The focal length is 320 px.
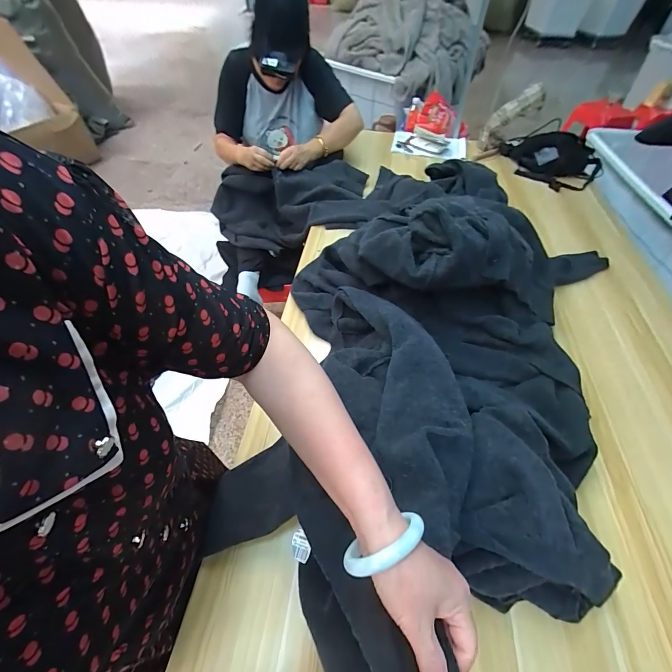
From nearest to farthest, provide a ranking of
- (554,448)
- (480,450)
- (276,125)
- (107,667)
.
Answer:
1. (107,667)
2. (480,450)
3. (554,448)
4. (276,125)

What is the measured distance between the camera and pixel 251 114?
1.15m

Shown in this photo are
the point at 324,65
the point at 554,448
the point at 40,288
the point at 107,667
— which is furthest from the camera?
the point at 324,65

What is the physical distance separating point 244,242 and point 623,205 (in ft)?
4.50

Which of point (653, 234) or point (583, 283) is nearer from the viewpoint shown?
point (583, 283)

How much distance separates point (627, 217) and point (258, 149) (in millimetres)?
1323

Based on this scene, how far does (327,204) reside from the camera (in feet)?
3.37

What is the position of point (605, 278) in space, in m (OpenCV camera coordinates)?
(0.743, -0.157, 0.892)

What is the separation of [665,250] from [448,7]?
5.465 feet

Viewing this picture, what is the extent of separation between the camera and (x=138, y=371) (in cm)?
24.6

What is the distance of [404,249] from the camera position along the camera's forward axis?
1.933 feet

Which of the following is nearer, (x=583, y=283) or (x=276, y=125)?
(x=583, y=283)

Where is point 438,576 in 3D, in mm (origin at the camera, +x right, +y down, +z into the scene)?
(75, 177, 238)

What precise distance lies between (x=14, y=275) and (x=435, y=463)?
0.40 m

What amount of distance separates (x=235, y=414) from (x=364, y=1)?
2302 millimetres

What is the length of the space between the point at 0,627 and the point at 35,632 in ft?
0.07

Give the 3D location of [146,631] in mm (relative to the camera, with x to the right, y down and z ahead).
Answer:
(-196, 305, 334)

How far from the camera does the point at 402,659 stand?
24.8 cm

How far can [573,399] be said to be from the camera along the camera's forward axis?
1.993 feet

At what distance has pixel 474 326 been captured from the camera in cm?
65.6

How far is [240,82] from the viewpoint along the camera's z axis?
1090mm

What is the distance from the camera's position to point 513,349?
2.120 ft

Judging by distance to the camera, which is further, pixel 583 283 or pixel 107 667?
pixel 583 283
